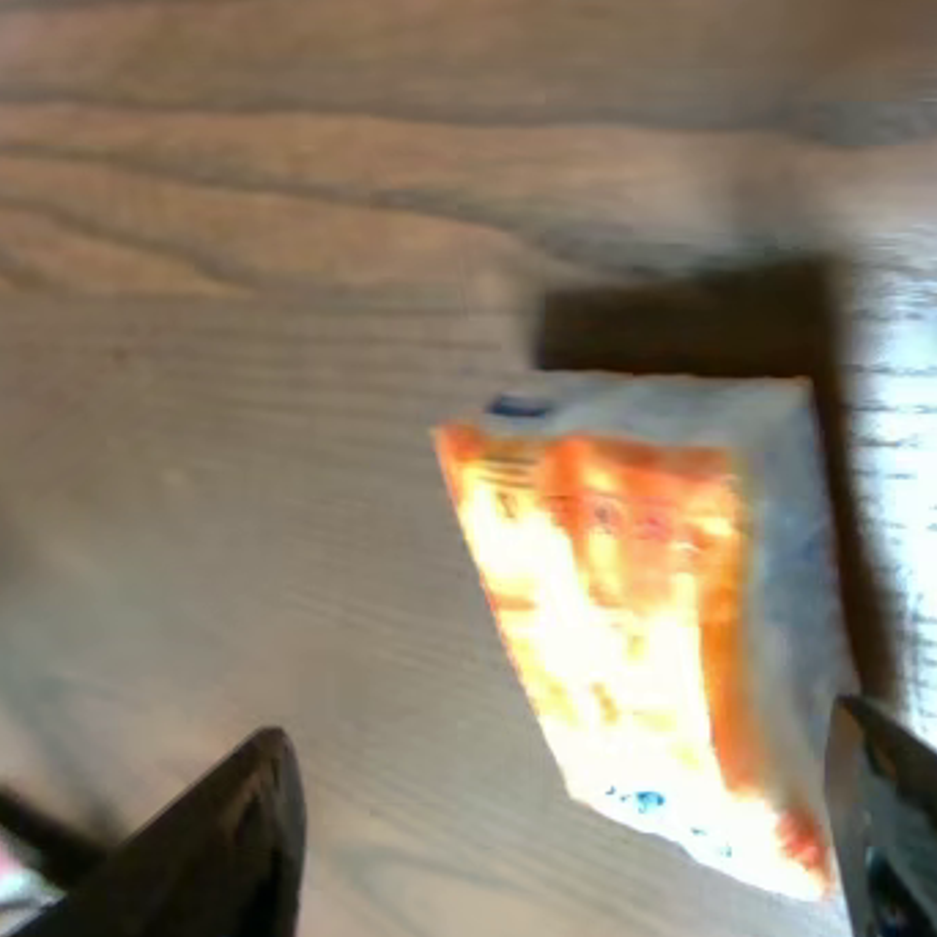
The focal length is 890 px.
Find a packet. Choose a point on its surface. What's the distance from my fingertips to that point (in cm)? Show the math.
Where the fingertips would meet: at (535, 786), depth ≈ 9.5 cm
Packet: at (634, 480), depth ≈ 11.3 cm
Forward = object depth − fingertip depth = 11.3 − 9.5 = 1.8 cm
Right of the fingertips ≈ 1.2 cm
Down from the fingertips ≈ -3.2 cm
Distance = √(forward² + right² + down²) = √(1.8² + 1.2² + (-3.2)²) = 3.9 cm
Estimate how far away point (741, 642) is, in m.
0.118
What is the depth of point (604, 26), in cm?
11.0
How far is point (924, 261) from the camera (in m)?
0.104
